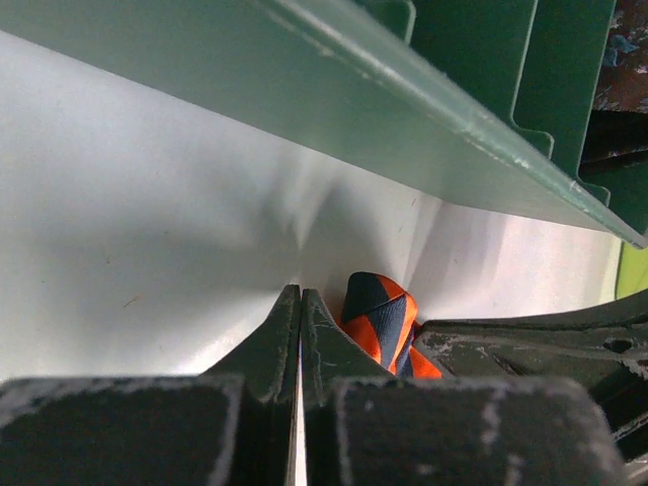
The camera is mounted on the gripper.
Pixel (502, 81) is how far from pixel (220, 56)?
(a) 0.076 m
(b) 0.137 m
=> a
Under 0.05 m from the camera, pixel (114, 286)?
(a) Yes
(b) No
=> b
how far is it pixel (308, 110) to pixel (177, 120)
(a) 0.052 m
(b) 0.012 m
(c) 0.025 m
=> a
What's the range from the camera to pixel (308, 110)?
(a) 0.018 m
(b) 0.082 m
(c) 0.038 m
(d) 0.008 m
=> b
